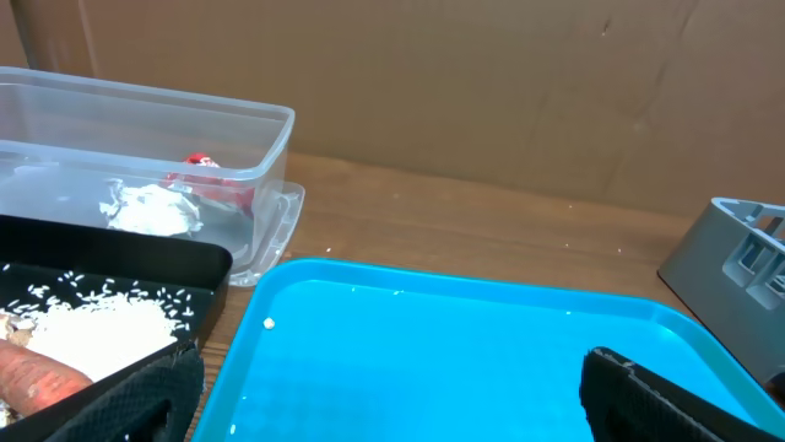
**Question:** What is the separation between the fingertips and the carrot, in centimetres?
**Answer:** roughly 22.4cm

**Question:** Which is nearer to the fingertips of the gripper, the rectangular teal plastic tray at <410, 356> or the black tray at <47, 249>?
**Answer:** the rectangular teal plastic tray

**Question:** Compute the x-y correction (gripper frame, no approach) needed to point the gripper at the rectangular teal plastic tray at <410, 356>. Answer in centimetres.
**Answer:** right: 1.2cm, down: 15.5cm

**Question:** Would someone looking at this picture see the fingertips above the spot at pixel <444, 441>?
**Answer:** yes

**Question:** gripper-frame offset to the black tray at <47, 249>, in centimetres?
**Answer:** left: 27.7cm, down: 8.6cm, forward: 20.1cm

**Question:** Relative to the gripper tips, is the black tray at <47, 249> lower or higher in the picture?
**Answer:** higher

